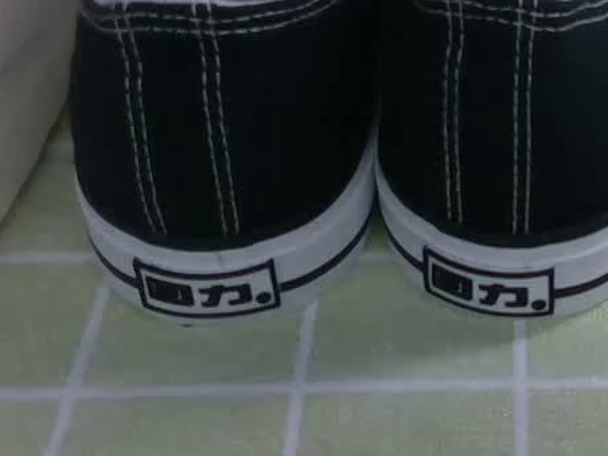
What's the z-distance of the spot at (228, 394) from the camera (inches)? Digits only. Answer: 11.1
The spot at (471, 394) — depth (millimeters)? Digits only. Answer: 274
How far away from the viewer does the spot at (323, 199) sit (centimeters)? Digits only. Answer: 28.5
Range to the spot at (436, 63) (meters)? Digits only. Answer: 0.251
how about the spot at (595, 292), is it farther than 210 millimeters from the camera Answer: yes
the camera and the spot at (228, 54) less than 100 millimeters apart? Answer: no
